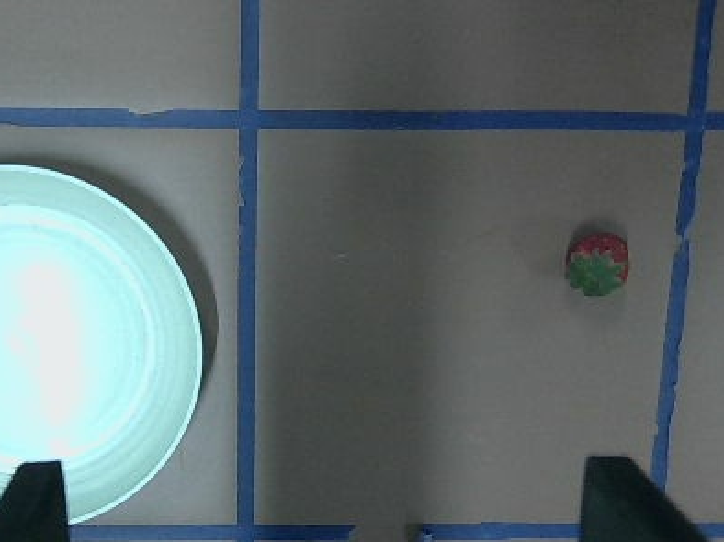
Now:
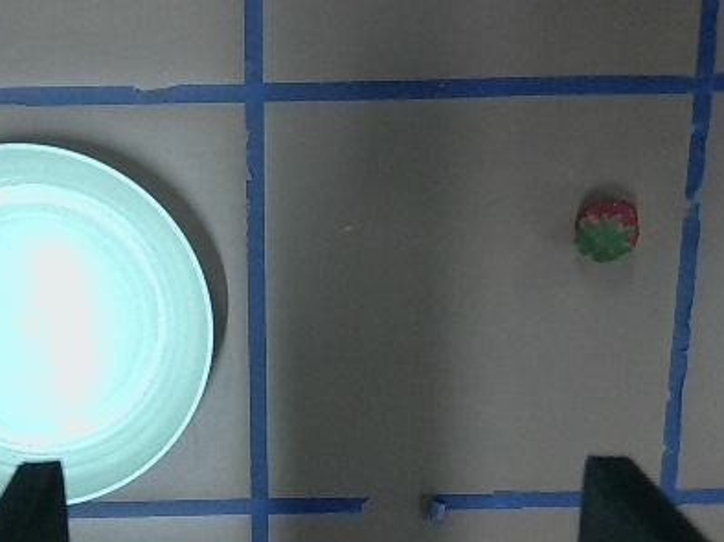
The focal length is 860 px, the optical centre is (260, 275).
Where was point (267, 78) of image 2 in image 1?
[261, 105]
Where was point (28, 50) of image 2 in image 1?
[22, 71]
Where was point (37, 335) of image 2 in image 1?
[24, 356]
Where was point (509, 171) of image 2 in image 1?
[502, 203]
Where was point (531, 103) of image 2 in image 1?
[525, 136]
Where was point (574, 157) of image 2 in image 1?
[566, 190]
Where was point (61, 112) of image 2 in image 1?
[54, 134]
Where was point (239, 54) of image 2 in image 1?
[234, 80]
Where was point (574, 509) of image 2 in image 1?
[559, 539]
